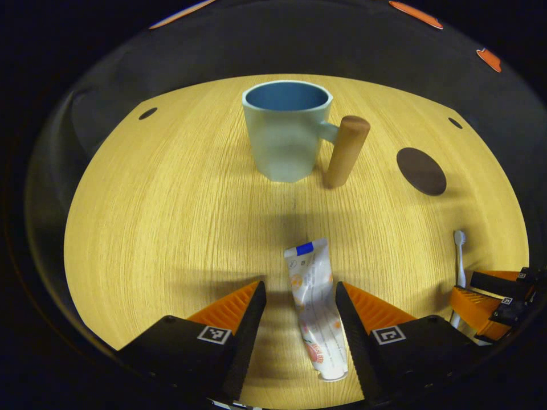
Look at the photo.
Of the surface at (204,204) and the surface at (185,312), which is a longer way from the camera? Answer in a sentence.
Between the surface at (204,204) and the surface at (185,312), the more distant from the lens is the surface at (204,204).
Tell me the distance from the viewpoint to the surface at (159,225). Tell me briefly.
The surface at (159,225) sits 20.3 centimetres from the camera.
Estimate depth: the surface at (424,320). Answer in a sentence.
The surface at (424,320) has a depth from the camera of 5.4 centimetres.
